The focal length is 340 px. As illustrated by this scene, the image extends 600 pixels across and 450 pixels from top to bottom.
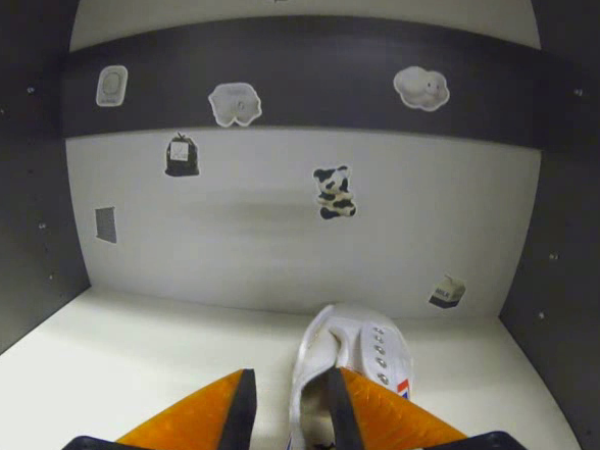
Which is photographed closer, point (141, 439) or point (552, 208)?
point (141, 439)

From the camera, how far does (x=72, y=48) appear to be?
23.9 centimetres

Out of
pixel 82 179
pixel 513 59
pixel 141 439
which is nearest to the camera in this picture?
pixel 141 439

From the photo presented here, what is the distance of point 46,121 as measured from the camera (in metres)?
0.24

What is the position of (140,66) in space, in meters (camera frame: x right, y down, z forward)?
(-0.147, -0.168, 0.243)

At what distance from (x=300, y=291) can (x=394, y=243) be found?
10.2cm

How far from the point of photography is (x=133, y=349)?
243 millimetres

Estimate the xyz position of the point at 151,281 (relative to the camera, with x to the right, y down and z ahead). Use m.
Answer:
(-0.159, 0.069, 0.320)

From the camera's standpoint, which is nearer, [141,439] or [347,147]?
[141,439]

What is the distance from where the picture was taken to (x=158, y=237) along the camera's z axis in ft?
0.98

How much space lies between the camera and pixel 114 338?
0.25 meters

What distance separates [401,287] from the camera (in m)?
0.29

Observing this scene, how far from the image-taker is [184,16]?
0.22 meters

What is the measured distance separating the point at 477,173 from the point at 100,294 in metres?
0.42

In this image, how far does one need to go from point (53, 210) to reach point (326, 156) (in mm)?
286

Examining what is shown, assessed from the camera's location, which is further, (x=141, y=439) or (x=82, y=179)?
(x=82, y=179)

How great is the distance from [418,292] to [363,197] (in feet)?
0.39

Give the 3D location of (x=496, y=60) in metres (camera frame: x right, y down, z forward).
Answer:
(0.174, -0.163, 0.212)

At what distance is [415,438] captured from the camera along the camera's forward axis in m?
0.08

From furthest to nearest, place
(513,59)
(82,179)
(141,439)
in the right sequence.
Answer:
(82,179)
(513,59)
(141,439)

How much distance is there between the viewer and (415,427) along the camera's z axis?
8.6cm

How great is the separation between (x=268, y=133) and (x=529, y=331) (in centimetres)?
31.2

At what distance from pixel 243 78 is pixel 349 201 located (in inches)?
5.83
